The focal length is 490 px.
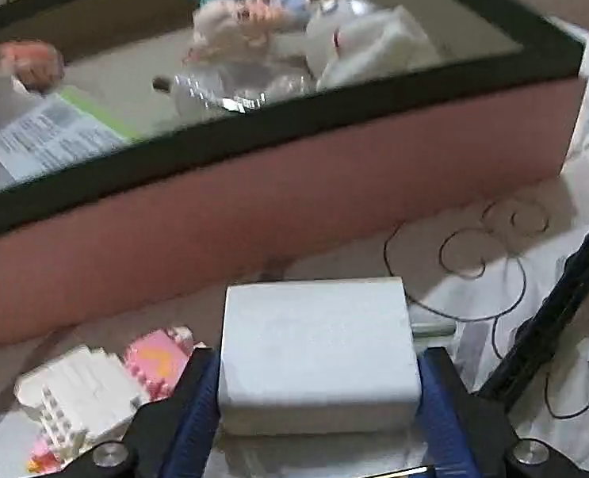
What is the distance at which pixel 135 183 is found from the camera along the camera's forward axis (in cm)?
12.6

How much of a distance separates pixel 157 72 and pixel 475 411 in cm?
24.4

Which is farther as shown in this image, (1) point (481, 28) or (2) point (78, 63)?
(2) point (78, 63)

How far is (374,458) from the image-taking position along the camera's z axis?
0.117m

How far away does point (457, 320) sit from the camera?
142mm

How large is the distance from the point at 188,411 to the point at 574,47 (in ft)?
0.523

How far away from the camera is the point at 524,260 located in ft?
0.503

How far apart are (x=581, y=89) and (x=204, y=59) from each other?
16.6 cm

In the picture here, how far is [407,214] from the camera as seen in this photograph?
0.541 feet

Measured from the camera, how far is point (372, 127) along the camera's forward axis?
0.442 ft

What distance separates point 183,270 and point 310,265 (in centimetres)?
4.2

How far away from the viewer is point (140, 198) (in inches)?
5.05

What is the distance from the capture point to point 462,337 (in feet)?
0.453

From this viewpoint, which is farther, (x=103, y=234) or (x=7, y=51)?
(x=7, y=51)

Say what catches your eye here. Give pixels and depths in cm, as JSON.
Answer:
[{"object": "white charger block", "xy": [319, 359], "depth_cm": 11.0}]

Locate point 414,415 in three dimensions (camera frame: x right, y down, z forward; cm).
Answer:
(2.9, 4.3, 11.2)

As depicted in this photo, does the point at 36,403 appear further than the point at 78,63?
No

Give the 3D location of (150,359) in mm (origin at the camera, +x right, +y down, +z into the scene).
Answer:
(-39, 33, 126)
